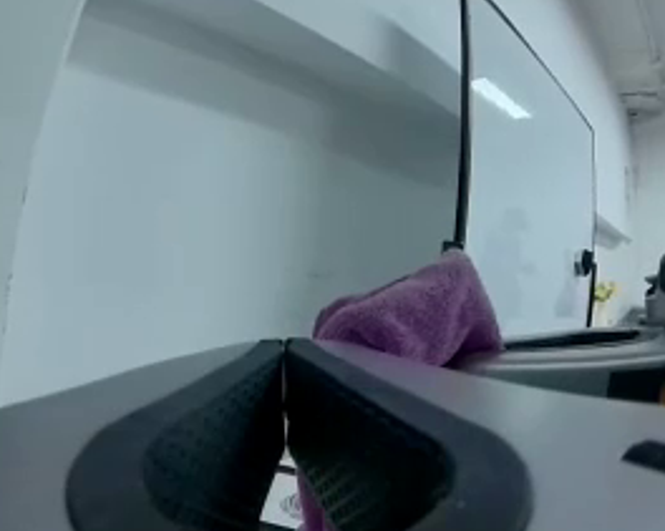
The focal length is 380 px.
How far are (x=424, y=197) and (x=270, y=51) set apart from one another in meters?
0.630

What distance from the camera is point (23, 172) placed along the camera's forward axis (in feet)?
0.992

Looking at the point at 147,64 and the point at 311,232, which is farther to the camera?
the point at 311,232

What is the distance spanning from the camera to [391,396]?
8.5cm

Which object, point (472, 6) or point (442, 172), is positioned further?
point (442, 172)

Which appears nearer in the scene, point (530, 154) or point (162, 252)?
point (162, 252)

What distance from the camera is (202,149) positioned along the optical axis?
61.8 cm

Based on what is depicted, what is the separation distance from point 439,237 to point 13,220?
3.552 ft

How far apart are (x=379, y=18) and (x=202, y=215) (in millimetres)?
537

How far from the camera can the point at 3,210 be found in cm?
29.6

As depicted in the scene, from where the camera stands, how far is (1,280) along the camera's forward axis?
308 mm

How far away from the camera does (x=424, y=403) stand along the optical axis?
0.080m

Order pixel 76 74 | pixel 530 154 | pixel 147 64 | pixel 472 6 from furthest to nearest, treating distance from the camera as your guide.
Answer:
pixel 530 154
pixel 472 6
pixel 147 64
pixel 76 74

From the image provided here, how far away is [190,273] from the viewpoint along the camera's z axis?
2.112 feet

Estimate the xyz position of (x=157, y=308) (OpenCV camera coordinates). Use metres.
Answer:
(-0.291, 0.082, 0.614)

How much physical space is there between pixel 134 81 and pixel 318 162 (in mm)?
420

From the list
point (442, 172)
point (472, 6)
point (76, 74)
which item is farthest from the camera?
point (442, 172)

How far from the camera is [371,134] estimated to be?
910 mm

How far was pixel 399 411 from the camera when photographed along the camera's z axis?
79mm

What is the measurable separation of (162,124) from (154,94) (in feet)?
0.176

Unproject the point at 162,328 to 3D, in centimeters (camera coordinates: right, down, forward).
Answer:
(-28.6, 11.8, 62.7)

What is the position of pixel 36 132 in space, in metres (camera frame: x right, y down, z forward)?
(-0.303, -0.122, 0.302)

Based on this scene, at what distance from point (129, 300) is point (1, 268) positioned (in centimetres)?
27.8
